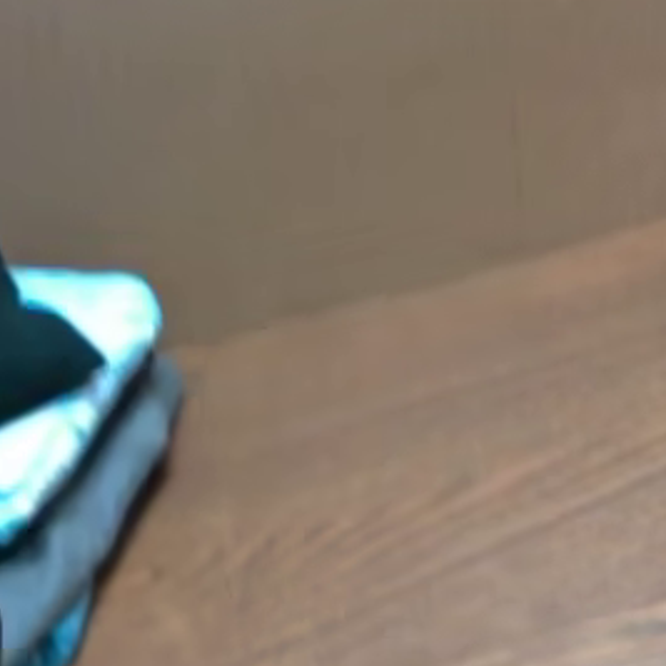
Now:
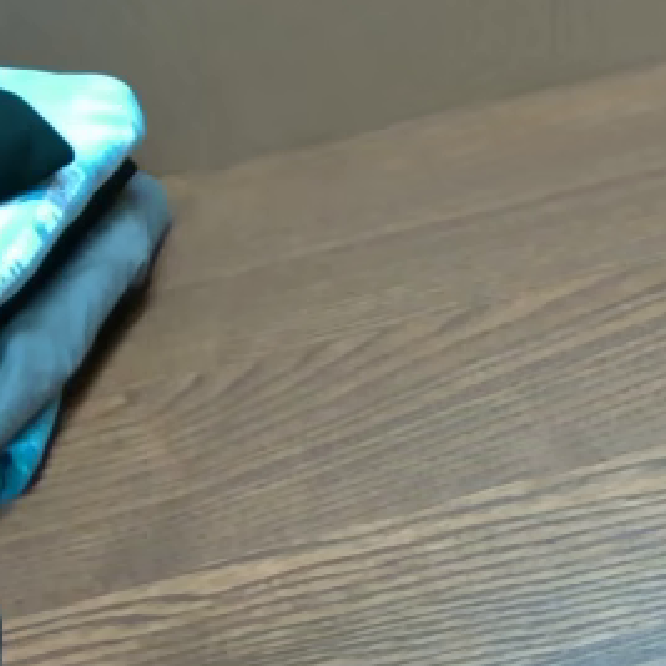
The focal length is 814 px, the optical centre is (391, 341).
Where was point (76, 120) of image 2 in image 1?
[104, 324]
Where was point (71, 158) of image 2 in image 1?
[102, 363]
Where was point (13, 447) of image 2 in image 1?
[55, 630]
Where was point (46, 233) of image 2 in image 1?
[83, 434]
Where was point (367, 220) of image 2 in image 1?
[361, 393]
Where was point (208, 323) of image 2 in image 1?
[222, 498]
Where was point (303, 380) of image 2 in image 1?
[310, 554]
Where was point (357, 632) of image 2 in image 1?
out of view
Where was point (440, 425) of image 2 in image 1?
[434, 597]
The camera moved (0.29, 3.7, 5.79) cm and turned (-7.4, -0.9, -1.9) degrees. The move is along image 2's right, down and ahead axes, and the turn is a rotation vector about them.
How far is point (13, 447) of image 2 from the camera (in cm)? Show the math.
In image 1: (55, 630)
Lens distortion: small
Without the rotation = (55, 630) rotated by (7.4, 0.9, 1.9) degrees = (74, 504)
Disparity in x = 74 - 13 = 61 px
Pixels from centre = 74 - 391 = -317 px
Depth = (focal length · move right - pixels from centre · move ahead) / disparity = (814 · 0.29 - (-317) · 5.79) / 61 = (236.06 - (-1835.43)) / 61 = 2071.49 / 61 = 34.0 cm
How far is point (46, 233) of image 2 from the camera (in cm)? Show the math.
In image 1: (83, 434)
Lens distortion: small
Without the rotation = (83, 434) rotated by (7.4, 0.9, 1.9) degrees = (98, 318)
Disparity in y = 318 - 233 = 85 px
Pixels from centre = 318 - 341 = -23 px
Depth = (focal length · move down - pixels from centre · move ahead) / disparity = (814 · 3.7 - (-23) · 5.79) / 85 = (3011.8 - (-133.17)) / 85 = 3144.97 / 85 = 37.0 cm
